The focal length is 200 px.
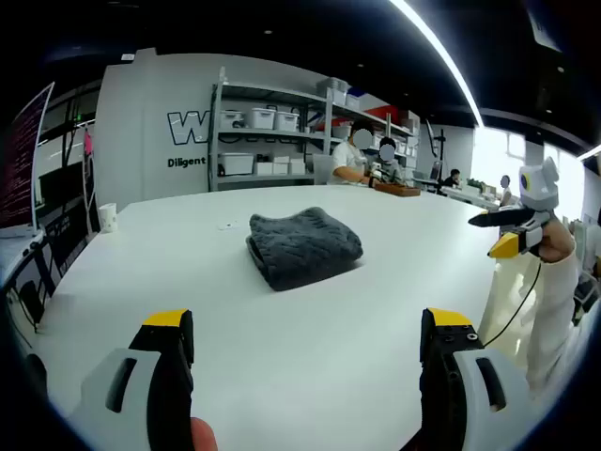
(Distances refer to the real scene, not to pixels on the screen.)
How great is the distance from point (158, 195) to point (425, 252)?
9.293 ft

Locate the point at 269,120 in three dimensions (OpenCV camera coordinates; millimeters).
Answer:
(-402, -1212, 2070)

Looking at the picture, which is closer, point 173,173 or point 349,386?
point 349,386

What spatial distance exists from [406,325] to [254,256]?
269mm

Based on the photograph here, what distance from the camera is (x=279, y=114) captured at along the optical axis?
212.4 cm

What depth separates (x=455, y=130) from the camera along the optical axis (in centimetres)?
431.0

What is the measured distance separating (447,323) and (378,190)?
1439 millimetres

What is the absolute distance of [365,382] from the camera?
14.4 centimetres

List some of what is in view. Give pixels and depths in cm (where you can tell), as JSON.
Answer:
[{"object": "cup", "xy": [106, 218]}, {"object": "folded towel", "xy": [302, 245], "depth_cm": 32.5}]

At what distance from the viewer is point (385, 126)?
3.449 m

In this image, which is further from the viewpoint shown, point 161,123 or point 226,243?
point 161,123

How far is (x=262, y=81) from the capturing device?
2.381m

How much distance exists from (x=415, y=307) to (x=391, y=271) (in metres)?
0.110

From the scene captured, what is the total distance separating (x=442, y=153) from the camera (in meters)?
1.783

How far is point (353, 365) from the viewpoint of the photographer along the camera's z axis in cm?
16.8

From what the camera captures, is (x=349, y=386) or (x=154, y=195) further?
(x=154, y=195)

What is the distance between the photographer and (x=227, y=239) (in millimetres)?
459

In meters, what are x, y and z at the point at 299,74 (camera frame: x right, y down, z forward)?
(-0.091, -2.517, 2.642)
